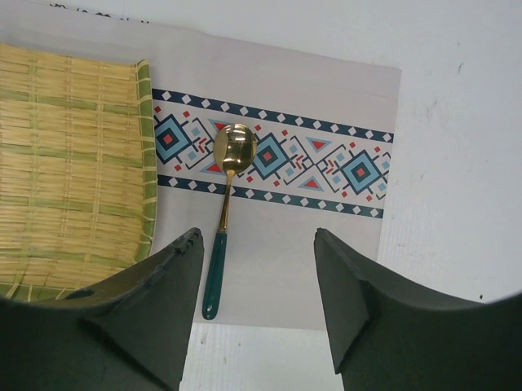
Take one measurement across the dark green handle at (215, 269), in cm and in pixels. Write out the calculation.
True size ~ 8.5 cm
Opposite edges: (208, 319), (222, 232)
Size in pixels = sqrt((222 - 208)**2 + (319 - 232)**2) = 88 px
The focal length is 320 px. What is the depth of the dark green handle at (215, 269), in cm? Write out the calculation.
Depth = focal length * true size / size in pixels = 320 * 8.5 / 88 = 30.9 cm
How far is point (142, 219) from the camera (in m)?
0.272
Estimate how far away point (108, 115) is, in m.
0.272
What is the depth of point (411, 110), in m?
0.330
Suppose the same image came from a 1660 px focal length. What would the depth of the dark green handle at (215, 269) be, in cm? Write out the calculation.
Depth = focal length * true size / size in pixels = 1660 * 8.5 / 88 = 160.3 cm
